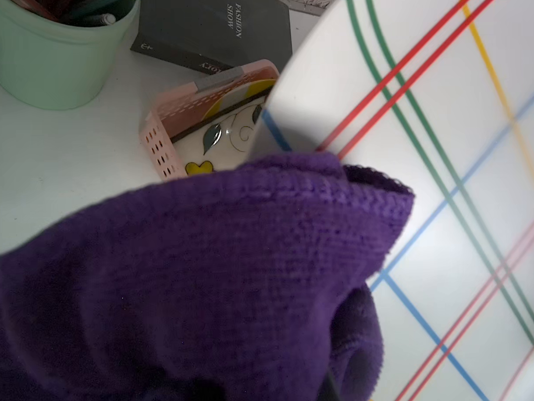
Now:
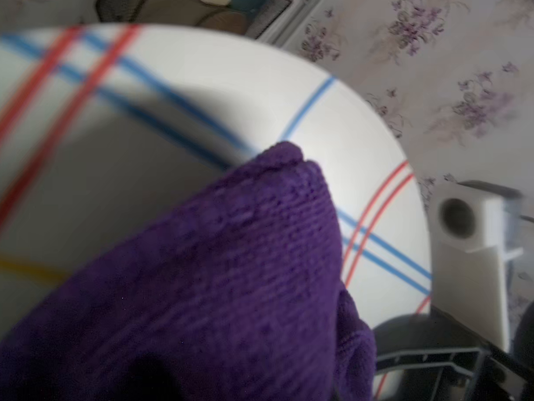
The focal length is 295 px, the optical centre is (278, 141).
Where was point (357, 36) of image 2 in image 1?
out of view
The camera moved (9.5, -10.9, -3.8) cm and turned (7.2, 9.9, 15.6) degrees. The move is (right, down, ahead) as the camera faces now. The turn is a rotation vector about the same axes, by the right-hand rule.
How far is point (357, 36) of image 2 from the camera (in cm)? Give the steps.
In image 1: out of view, so can't triangulate
Depth ≈ 70.6 cm
